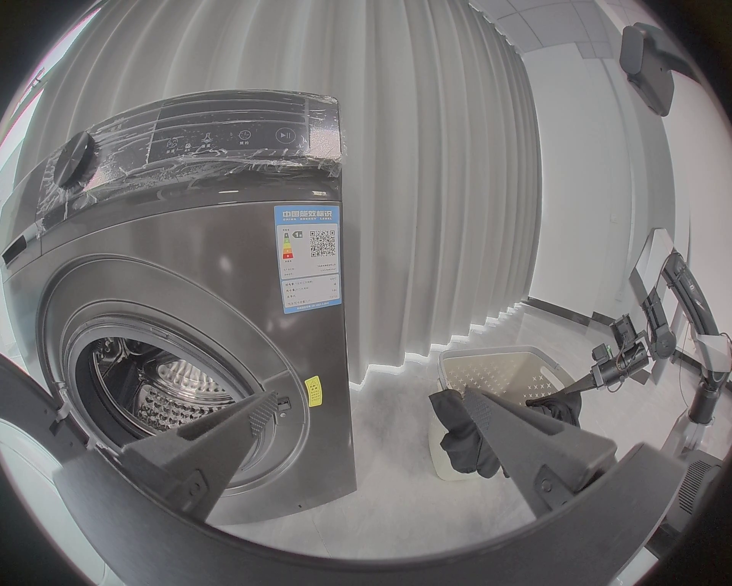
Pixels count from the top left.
In this image, the depth of pixel column 448, row 219 is roughly 0.910 metres.
The distance from the camera to pixel column 304, row 361 is 0.227 metres.
Looking at pixel column 460, row 237 and pixel column 214, row 260, the one further back is pixel column 460, row 237.
